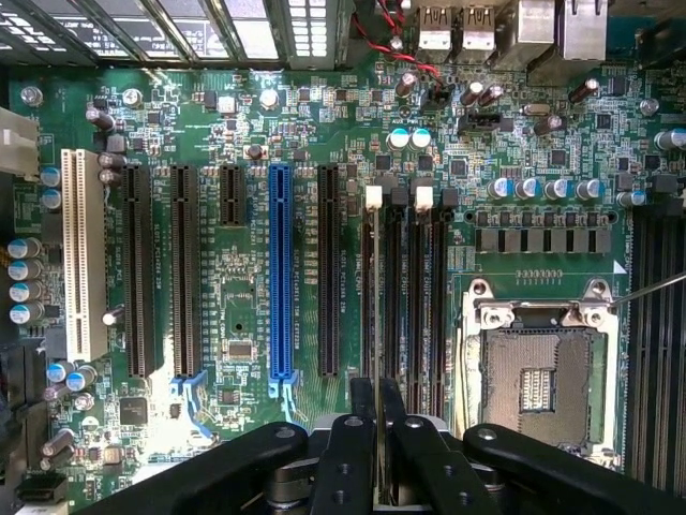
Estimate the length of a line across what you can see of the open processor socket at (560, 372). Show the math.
True span ≈ 7.7 cm
Endpoints: (456, 372), (617, 373)
Span in pixels = sqrt((617 - 456)^2 + (373 - 372)^2) = 161 px
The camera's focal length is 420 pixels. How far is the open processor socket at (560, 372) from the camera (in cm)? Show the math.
Distance = focal length * true span / span in pixels = 420 * 7.7 / 161 = 20.1 cm
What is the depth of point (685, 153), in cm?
19.1
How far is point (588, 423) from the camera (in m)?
0.194
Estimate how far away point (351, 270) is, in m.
0.188
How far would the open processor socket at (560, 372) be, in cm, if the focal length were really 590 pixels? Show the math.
Distance = focal length * true span / span in pixels = 590 * 7.7 / 161 = 28.2 cm
